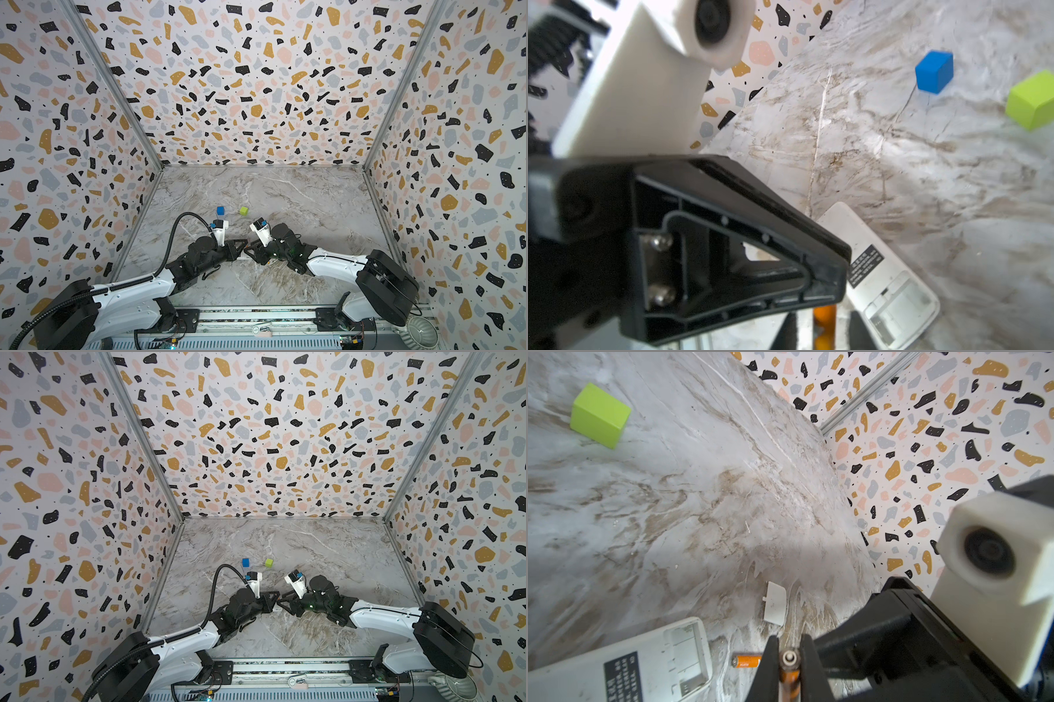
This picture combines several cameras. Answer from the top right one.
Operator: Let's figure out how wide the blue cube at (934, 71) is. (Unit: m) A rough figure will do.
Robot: About 0.04 meters.
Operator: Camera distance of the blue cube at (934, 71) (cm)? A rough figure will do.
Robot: About 25 centimeters.
